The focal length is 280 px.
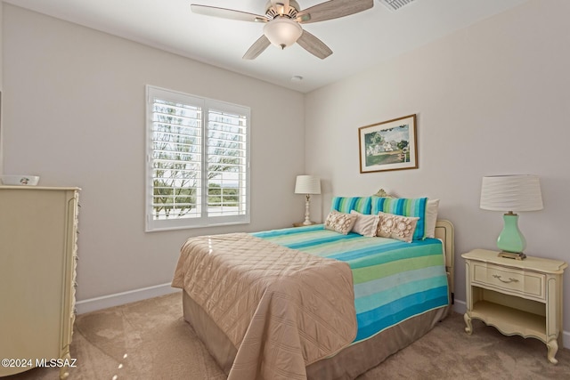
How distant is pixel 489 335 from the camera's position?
231cm

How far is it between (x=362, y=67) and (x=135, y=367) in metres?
3.95

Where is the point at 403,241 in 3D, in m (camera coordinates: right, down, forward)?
(1.09, 0.48, 2.54)

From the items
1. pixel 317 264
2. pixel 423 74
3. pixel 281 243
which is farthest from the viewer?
pixel 423 74

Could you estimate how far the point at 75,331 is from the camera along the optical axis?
2.38 m

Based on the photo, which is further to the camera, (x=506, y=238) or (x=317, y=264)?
(x=506, y=238)

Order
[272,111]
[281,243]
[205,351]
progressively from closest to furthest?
1. [205,351]
2. [281,243]
3. [272,111]

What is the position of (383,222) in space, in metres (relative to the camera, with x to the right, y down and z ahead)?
(1.00, 0.34, 2.81)

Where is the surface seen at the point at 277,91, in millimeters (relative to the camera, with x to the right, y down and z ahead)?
(-119, -1551, 4324)

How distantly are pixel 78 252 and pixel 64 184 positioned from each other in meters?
0.68

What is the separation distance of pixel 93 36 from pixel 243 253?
2.72 m

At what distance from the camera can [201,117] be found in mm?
3514

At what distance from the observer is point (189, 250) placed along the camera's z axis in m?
2.46

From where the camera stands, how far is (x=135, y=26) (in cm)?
278

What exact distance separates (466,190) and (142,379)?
10.3 feet

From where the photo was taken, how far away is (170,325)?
2506 millimetres

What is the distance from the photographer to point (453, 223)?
9.37 feet

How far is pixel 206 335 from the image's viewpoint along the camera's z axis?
211cm

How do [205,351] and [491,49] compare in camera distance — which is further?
[491,49]

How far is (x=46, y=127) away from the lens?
8.50 ft

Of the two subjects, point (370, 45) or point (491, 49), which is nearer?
point (491, 49)

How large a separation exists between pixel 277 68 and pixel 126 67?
1811 mm

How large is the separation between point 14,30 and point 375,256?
3.65 m
